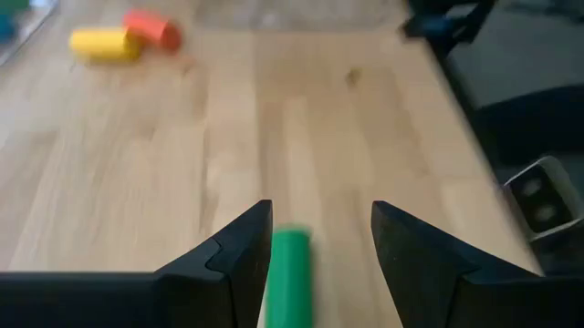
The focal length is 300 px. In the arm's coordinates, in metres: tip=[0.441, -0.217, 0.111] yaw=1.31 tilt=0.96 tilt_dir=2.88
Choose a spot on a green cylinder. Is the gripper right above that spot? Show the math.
Green cylinder: at (290, 277)
Going straight down, the gripper lands at: (311, 280)
Error right in the image ≈ -0.013 m
Error up in the image ≈ 0.001 m
Image right, in the arm's axes = (cos(yaw), sin(yaw)) = (cos(1.31), sin(1.31)) = (0.258, 0.966)
Image up, in the arm's axes = (-sin(yaw), cos(yaw)) = (-0.966, 0.258)
Move = error right × image right + error up × image up = -0.013 × (0.258, 0.966) + 0.001 × (-0.966, 0.258) = (-0.004, -0.012) m
New position = tip + move = (0.441, -0.217) + (-0.004, -0.012) = (0.437, -0.229) m
Length of the move = √((-0.004)² + (-0.012)²) = 0.013 m
Lined up (within 0.02 m)? 0.013 < 0.02, so yes
